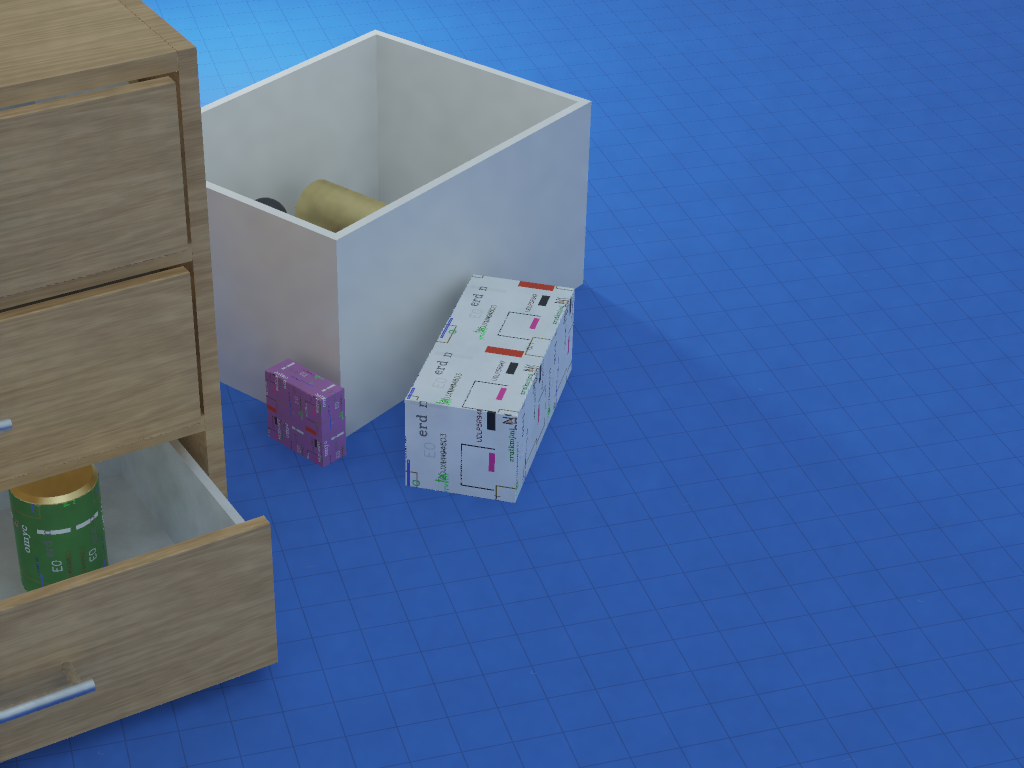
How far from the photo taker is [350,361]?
1.903 meters

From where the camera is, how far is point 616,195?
2390 millimetres

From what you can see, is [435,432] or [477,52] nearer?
[435,432]

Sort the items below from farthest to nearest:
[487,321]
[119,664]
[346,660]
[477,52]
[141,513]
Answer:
1. [477,52]
2. [487,321]
3. [141,513]
4. [346,660]
5. [119,664]

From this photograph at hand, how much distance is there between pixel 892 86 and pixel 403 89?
776 millimetres

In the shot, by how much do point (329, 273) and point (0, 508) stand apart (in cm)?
36.6

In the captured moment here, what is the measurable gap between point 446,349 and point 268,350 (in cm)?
18.5

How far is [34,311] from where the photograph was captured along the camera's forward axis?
4.931 ft

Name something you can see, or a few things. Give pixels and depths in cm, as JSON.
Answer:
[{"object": "can", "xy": [59, 527], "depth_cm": 164.1}]

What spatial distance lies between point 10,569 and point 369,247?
440mm

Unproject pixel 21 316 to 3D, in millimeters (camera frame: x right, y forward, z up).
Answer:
(-370, 1498, 51)

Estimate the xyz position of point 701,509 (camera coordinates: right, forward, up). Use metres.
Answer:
(0.176, 1.851, -0.117)

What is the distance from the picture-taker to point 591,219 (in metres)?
2.336

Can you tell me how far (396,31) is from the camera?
280.5 centimetres

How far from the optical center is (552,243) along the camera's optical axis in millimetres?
2125

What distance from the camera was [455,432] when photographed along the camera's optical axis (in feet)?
5.993

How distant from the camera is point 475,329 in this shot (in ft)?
6.325

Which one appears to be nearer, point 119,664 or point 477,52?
point 119,664
